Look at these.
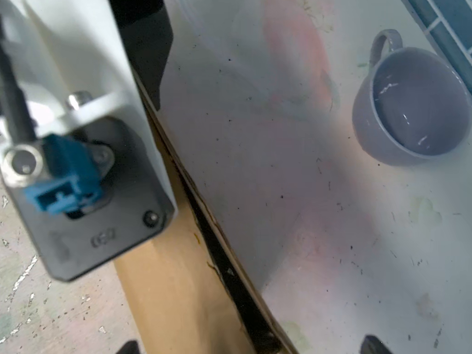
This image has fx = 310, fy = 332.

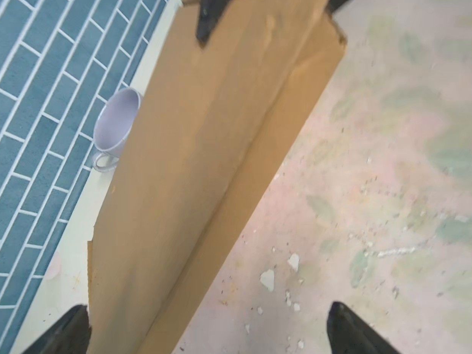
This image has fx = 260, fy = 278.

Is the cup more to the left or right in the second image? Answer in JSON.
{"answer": "left"}
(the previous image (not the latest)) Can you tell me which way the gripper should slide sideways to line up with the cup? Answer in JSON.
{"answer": "right"}
